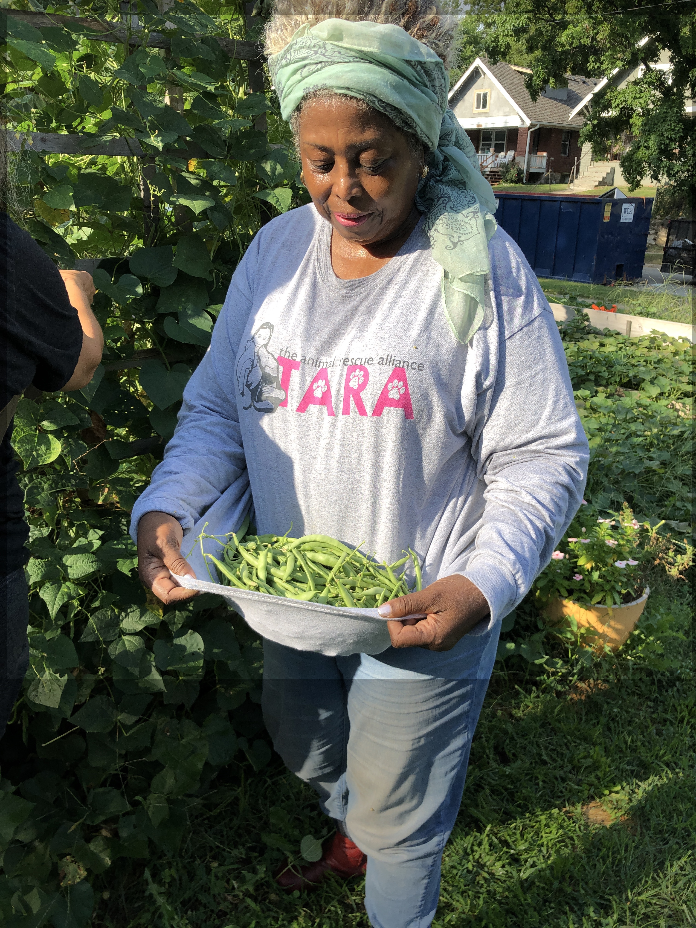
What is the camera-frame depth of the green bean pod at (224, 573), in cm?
145.4
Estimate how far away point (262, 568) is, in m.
1.456
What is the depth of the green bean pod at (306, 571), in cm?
146.7
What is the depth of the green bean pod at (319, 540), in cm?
151.6
